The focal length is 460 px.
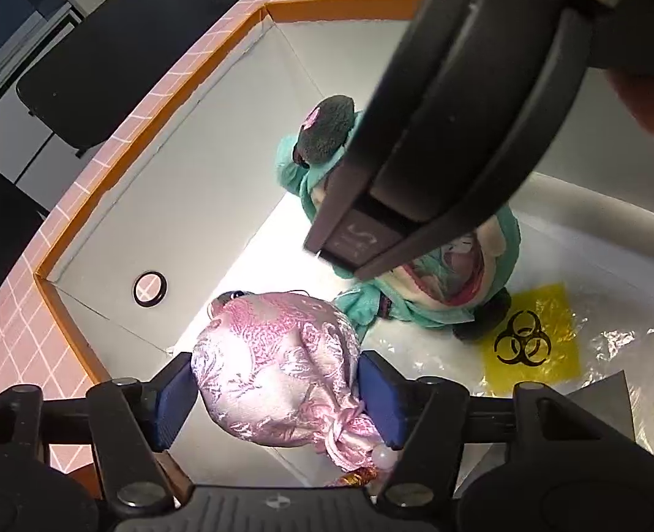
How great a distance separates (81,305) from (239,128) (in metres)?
0.144

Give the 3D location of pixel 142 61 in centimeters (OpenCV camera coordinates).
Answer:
(-26.8, -30.4, 59.6)

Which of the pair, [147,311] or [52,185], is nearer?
[147,311]

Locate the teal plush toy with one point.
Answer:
(428,296)

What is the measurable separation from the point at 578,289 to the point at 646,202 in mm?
63

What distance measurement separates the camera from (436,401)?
3.92 inches

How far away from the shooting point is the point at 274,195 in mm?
318

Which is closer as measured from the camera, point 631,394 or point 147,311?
point 631,394

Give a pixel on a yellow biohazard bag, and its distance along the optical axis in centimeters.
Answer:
(529, 337), 20.0 centimeters

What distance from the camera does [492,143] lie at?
5.4 centimetres

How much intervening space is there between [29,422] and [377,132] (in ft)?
0.270

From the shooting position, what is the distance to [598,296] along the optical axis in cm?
19.3

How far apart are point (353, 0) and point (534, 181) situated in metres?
0.139

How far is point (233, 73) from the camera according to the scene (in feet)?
0.841

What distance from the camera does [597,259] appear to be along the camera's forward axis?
0.202 metres

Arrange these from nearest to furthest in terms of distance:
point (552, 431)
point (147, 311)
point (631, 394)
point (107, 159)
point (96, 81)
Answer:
point (552, 431)
point (631, 394)
point (147, 311)
point (107, 159)
point (96, 81)

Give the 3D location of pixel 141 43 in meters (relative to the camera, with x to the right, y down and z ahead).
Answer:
(-0.270, -0.333, 0.587)

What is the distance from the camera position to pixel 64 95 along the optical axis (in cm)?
56.1

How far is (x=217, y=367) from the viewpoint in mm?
140
